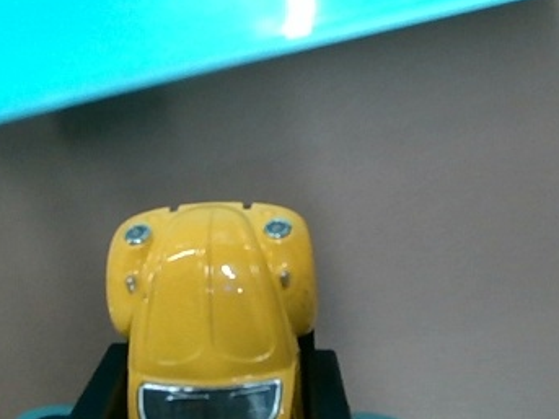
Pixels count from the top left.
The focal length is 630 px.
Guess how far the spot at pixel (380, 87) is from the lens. roughly 0.279m
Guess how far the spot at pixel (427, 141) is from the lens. roughly 0.286m
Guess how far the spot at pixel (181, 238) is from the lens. roughly 0.138m
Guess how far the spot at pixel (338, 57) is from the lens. roughly 0.275m
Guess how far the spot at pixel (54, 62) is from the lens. roughly 0.270m
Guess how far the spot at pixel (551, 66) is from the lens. roughly 0.282m
